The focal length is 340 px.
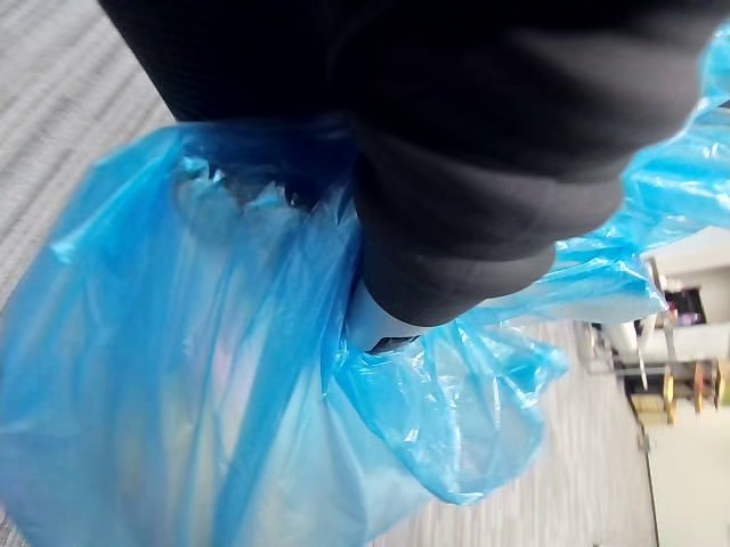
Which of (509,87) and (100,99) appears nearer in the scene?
(509,87)

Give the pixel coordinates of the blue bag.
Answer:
(171, 377)

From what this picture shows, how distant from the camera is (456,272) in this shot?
2.63 inches

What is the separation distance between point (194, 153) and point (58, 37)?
2.364 ft

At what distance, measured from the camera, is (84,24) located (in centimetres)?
57.0

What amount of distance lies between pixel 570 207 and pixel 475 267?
20 millimetres

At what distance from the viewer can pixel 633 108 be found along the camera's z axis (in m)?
0.041

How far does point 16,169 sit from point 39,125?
0.079 meters

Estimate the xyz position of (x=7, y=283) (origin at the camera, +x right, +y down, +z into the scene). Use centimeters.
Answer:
(-48.2, -0.3, 44.9)

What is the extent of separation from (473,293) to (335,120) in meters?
0.057

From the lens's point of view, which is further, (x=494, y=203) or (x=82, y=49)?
(x=82, y=49)

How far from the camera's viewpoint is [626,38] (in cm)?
3.9

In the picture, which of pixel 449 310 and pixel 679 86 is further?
pixel 449 310

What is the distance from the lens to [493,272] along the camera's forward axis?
66 mm

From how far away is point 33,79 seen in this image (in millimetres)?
507

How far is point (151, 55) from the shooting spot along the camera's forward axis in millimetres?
67

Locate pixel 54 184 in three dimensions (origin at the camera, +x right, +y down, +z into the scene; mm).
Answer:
(-473, -150, 508)

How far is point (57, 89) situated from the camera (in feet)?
1.736
